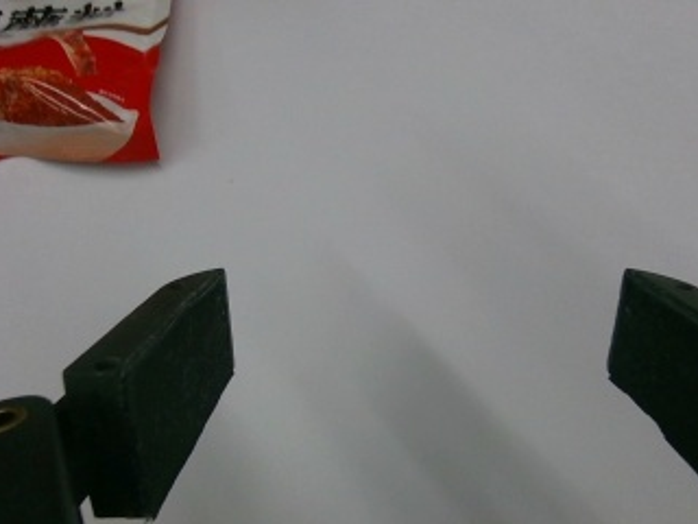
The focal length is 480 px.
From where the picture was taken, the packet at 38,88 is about 186 mm away.
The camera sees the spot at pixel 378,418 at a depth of 146 mm.
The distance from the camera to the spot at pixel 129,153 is 190 mm.
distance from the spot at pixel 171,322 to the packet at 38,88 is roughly 159 mm
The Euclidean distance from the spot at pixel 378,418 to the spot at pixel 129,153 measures 138 mm.
